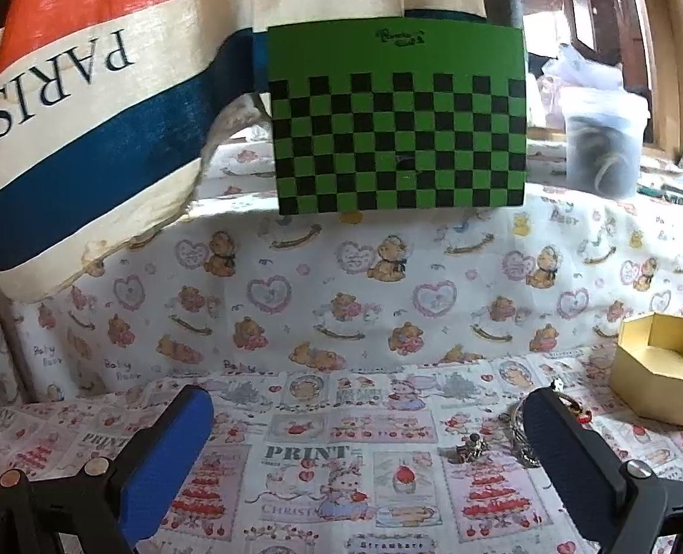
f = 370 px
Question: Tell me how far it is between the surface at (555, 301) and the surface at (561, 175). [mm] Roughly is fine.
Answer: approx. 159 mm

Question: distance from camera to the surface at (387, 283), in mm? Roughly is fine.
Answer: approx. 282 mm

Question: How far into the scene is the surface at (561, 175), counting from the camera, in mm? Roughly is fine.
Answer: approx. 342 mm

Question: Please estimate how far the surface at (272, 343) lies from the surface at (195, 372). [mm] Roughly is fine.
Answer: approx. 86 mm

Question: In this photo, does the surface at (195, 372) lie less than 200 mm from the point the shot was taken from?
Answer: no

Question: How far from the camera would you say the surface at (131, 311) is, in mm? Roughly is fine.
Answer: approx. 291 mm

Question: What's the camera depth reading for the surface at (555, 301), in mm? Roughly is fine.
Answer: approx. 281 mm

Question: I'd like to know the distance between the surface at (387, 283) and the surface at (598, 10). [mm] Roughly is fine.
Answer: approx. 1084 mm

